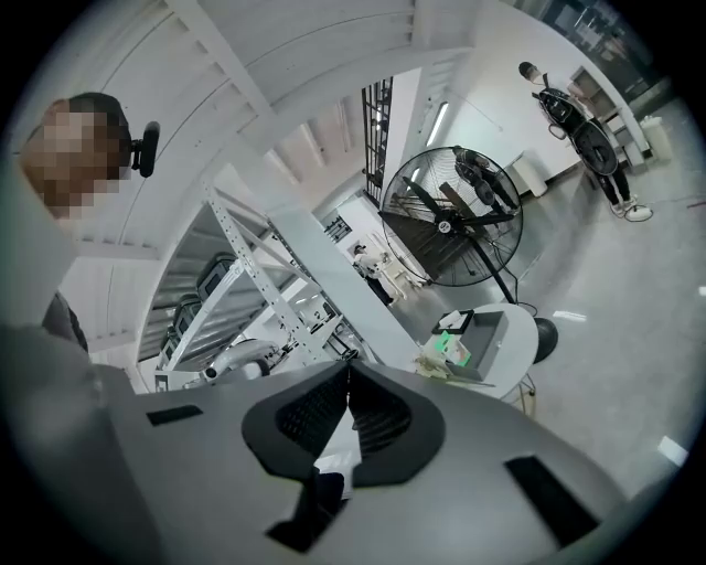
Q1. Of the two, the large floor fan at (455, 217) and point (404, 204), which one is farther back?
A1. point (404, 204)

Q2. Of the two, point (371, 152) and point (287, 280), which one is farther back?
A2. point (371, 152)

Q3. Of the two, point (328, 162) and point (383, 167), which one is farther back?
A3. point (328, 162)

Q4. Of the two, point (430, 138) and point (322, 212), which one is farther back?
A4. point (322, 212)

